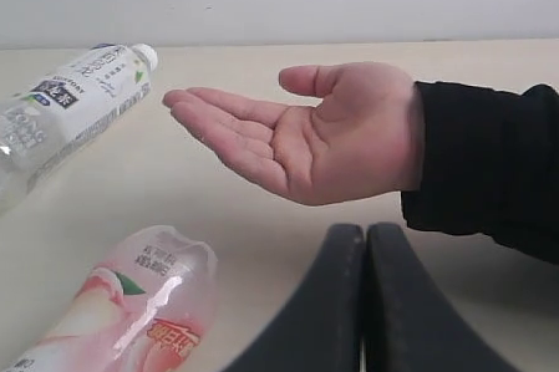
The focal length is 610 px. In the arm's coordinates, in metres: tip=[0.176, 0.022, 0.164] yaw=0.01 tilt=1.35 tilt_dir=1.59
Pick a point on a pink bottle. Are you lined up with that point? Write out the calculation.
Pink bottle: at (108, 327)
Where the gripper would land if it went straight down: below the picture
Gap right in the picture ~ -0.107 m
Gap up in the picture ~ 0.086 m
Picture right, in the arm's axes = (cos(yaw), sin(yaw)) = (cos(0.01), sin(0.01)) = (1.000, 0.010)
Picture up, in the arm's axes = (-sin(yaw), cos(yaw)) = (-0.010, 1.000)
Move = gap right * picture right + gap up * picture up = -0.107 * (1.000, 0.010) + 0.086 * (-0.010, 1.000) = (-0.108, 0.085) m
Target = tip + move = (0.176, 0.022) + (-0.108, 0.085) = (0.068, 0.107) m
Length of the move = sqrt((-0.108)**2 + 0.085**2) = 0.137 m
Lined up (within 0.02 m)? 0.137 >= 0.02, so no
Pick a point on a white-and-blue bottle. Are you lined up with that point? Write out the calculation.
White-and-blue bottle: at (59, 116)
Where the gripper would land if it went straight down: below the picture
Gap right in the picture ~ -0.221 m
Gap up in the picture ~ 0.294 m
Picture right, in the arm's axes = (cos(yaw), sin(yaw)) = (cos(0.01), sin(0.01)) = (1.000, 0.010)
Picture up, in the arm's axes = (-sin(yaw), cos(yaw)) = (-0.010, 1.000)
Move = gap right * picture right + gap up * picture up = -0.221 * (1.000, 0.010) + 0.294 * (-0.010, 1.000) = (-0.224, 0.292) m
Target = tip + move = (0.176, 0.022) + (-0.224, 0.292) = (-0.048, 0.314) m
Length of the move = sqrt((-0.224)**2 + 0.292**2) = 0.368 m
Lined up (within 0.02 m)? 0.368 >= 0.02, so no
